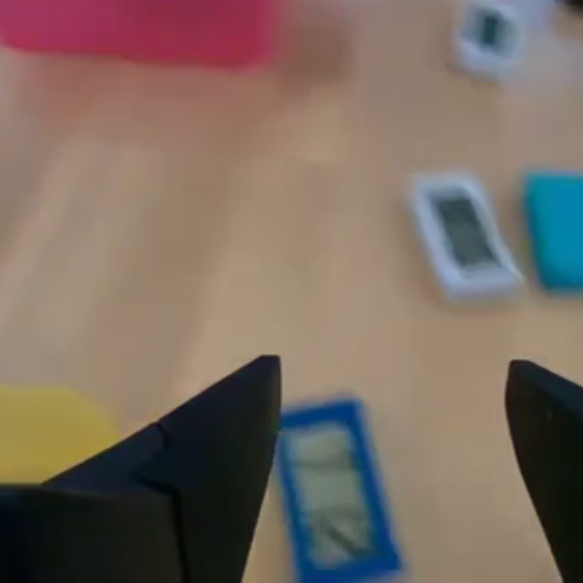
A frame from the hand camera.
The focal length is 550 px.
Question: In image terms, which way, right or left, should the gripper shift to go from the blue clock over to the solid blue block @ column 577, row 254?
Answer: right

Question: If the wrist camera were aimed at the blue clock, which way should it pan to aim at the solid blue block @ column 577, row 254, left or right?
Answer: right

